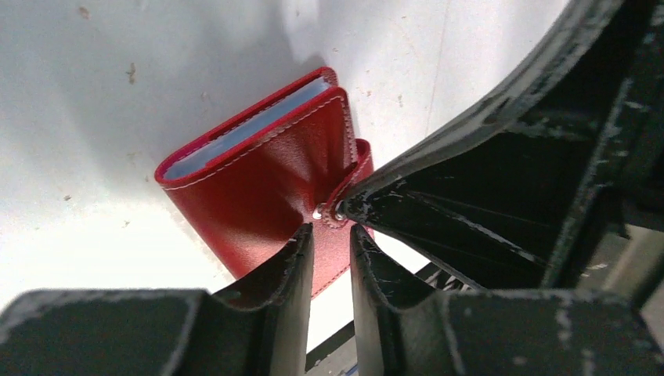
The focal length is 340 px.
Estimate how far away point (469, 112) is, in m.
0.112
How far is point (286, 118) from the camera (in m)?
0.120
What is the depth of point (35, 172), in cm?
9.2
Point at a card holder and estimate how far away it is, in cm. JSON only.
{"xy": [259, 180], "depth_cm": 12.4}
